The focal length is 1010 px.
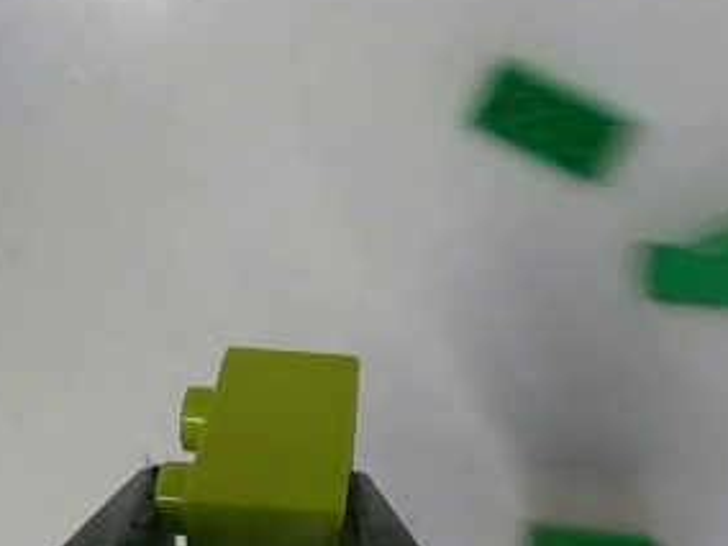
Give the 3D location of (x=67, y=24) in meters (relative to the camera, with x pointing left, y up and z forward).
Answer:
(0.068, 0.057, 0.233)

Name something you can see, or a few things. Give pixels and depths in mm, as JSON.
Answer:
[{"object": "lime green brick", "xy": [270, 513], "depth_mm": 118}]

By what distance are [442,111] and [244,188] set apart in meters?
0.05

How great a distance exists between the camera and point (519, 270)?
0.24 m

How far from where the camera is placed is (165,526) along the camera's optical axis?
12.3 cm

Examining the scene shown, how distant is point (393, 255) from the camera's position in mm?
243

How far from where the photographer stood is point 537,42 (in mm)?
225

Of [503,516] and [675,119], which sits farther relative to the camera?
[503,516]

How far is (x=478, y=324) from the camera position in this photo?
246 mm

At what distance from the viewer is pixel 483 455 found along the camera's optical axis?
0.844 feet

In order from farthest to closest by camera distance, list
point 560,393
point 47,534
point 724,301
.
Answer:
point 47,534 → point 560,393 → point 724,301

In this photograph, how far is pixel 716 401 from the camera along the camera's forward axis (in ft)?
0.81

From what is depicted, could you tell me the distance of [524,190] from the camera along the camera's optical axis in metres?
0.23

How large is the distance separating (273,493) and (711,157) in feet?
0.49

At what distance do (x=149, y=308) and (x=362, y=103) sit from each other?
0.07m

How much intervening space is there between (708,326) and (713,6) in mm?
72

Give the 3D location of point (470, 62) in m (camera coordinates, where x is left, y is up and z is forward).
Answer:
(-0.023, 0.045, 0.228)
